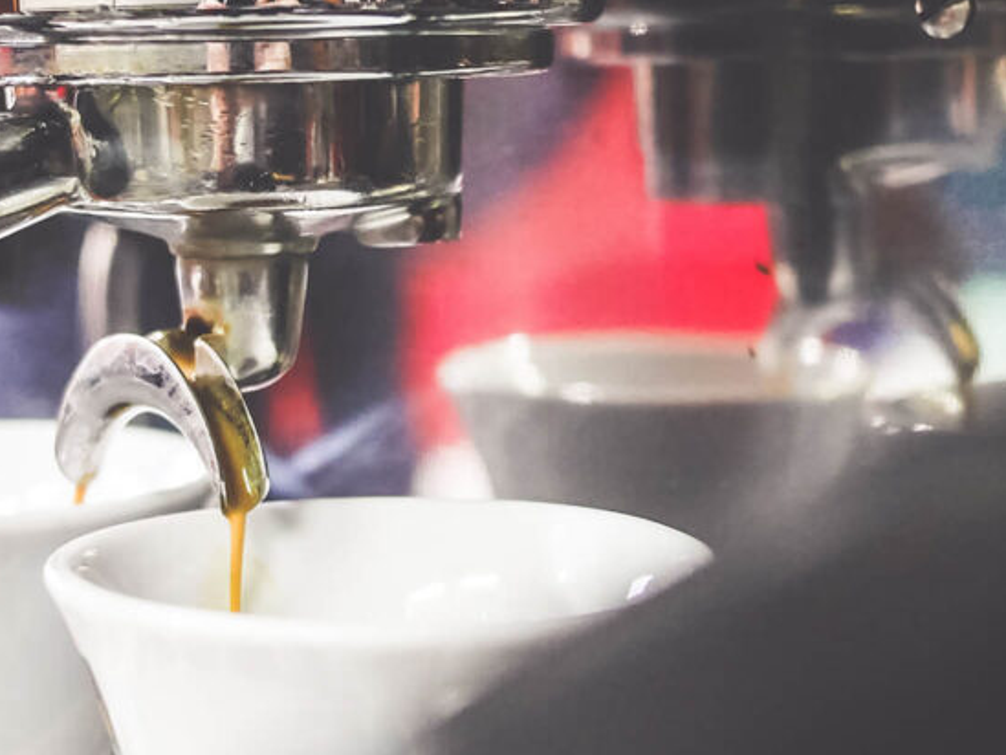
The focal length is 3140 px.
the cup rim at 339,629 length (meters): 0.076
the shiny metal fitting at 167,396 - width (meters): 0.025
